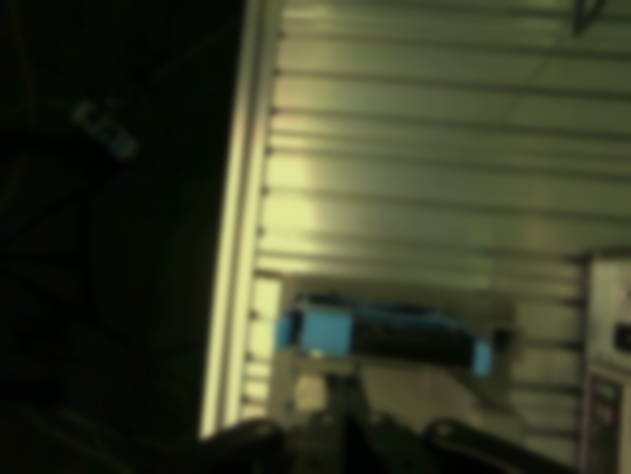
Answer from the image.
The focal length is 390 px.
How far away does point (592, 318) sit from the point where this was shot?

I'd say 34.6 centimeters.

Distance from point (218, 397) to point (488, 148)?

Estimated: 35.1 centimeters.

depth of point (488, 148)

The depth is 37.5 centimeters.

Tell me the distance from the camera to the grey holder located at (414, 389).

The camera is 35.4 centimeters from the grey holder located at (414, 389).

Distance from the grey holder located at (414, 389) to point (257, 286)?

I get 17.4 centimeters.

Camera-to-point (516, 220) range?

36.9 centimeters.

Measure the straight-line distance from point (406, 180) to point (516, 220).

They're about 11.0 centimeters apart.

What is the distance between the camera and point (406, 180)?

Depth: 37.6 centimeters.

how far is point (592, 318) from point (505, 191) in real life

It comes to 13.7 centimeters.

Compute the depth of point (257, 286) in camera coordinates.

It's 37.4 centimeters away.

